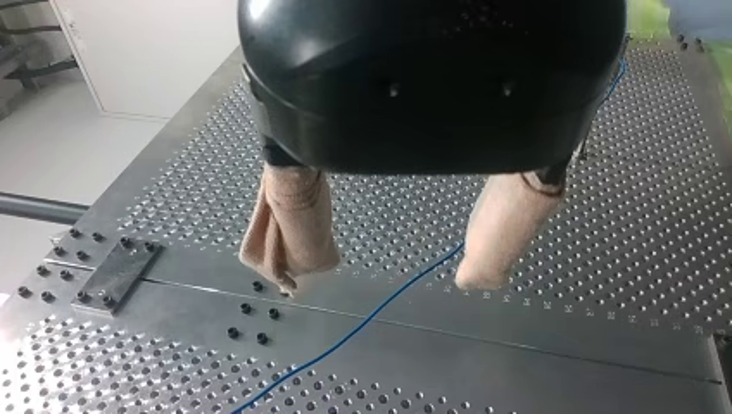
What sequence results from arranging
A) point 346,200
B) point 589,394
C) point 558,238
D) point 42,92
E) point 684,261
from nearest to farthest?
1. point 589,394
2. point 684,261
3. point 558,238
4. point 346,200
5. point 42,92

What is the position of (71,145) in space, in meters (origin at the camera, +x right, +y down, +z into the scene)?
(-1.237, -0.320, 2.170)

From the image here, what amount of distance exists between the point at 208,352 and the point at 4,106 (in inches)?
99.59

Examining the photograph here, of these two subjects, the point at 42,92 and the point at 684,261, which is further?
the point at 42,92

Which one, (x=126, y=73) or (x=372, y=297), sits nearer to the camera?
(x=372, y=297)

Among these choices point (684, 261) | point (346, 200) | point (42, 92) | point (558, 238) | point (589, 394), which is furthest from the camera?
point (42, 92)

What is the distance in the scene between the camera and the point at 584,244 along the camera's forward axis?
1.889 feet

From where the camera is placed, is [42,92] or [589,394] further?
[42,92]

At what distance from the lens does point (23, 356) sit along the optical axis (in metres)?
0.506

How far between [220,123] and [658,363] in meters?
0.638

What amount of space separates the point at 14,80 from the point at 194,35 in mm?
1197

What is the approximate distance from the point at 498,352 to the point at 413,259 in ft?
0.503

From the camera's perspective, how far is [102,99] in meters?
2.275

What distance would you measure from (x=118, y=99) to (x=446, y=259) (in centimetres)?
212.4

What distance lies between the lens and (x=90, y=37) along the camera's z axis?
207.1 cm

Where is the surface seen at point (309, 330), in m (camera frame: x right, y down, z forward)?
(-0.061, 0.105, 0.515)

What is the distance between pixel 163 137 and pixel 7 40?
2.335 metres

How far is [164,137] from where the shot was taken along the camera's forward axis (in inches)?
29.95

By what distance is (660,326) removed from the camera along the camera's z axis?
0.474 meters

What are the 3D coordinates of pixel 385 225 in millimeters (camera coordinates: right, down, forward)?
(16, 2, 619)

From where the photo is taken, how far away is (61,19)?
6.764 ft

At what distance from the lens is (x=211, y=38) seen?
6.344 ft

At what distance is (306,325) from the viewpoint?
518 mm
